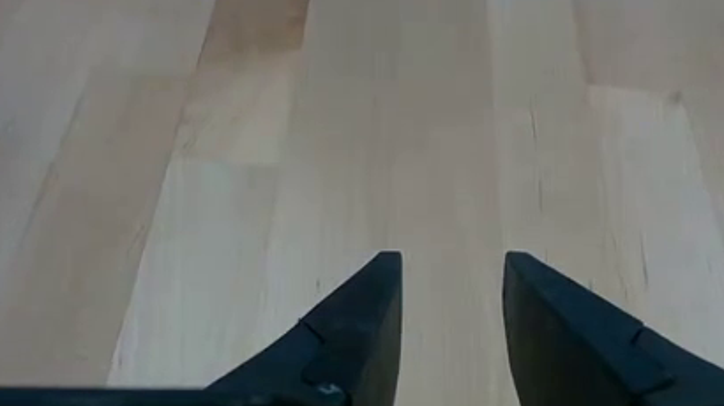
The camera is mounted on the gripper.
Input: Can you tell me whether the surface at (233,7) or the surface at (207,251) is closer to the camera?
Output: The surface at (207,251).
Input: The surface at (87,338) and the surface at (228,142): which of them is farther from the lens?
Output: The surface at (228,142).
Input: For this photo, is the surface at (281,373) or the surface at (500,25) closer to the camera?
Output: The surface at (281,373).
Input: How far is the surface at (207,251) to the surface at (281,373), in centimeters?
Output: 16.8cm.
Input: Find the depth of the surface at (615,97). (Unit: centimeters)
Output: 25.9cm.
